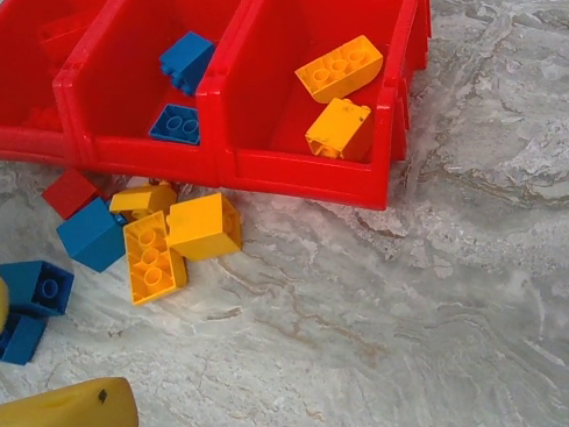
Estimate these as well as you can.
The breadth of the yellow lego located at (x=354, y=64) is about 3.6 cm.
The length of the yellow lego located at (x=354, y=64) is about 6.3 cm.
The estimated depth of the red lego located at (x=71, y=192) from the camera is 34.0 cm.
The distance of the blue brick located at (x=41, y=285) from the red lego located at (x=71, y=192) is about 7.2 cm.
